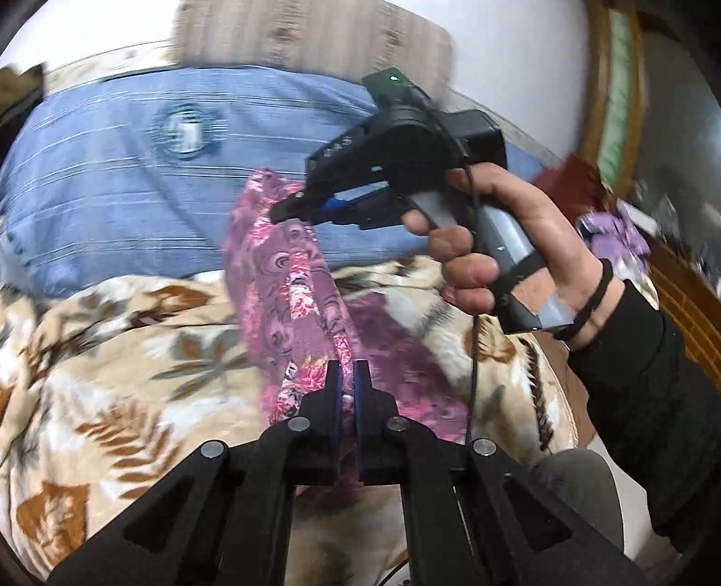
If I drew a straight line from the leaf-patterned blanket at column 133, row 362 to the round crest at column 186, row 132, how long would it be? About 37.3 centimetres.
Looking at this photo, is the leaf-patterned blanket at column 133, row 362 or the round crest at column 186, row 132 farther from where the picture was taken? That would be the round crest.
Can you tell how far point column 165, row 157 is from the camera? It's 34.6 centimetres away.
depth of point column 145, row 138 Roughly 31.7 centimetres.
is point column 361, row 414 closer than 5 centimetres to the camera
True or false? False.
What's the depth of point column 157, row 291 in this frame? 36.3 centimetres or so.
